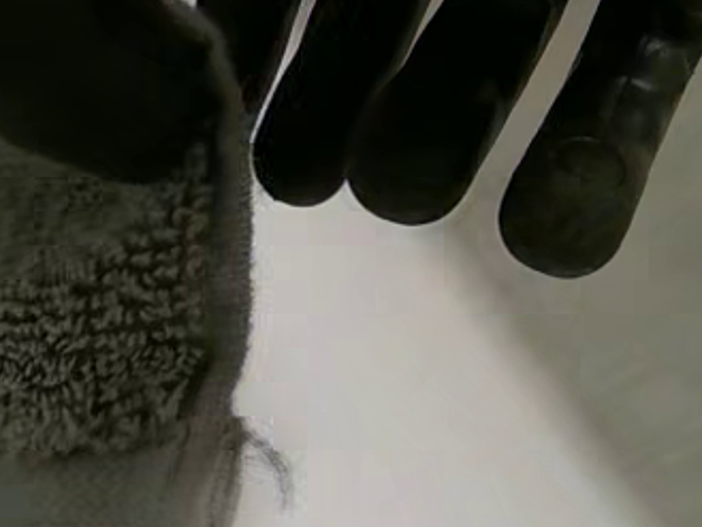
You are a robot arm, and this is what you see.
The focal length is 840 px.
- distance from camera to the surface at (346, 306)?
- 20.4 in
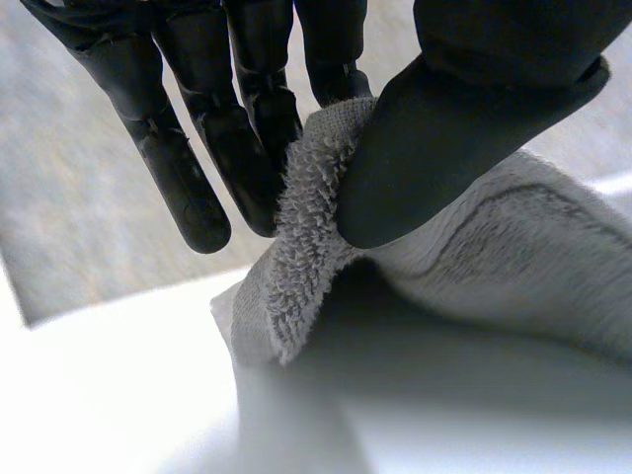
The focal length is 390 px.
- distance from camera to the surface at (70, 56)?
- 19.8 in
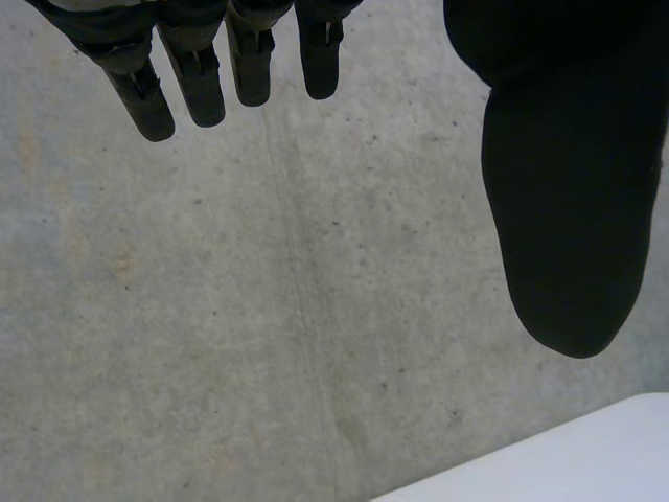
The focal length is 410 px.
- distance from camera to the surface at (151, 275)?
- 22.9 in
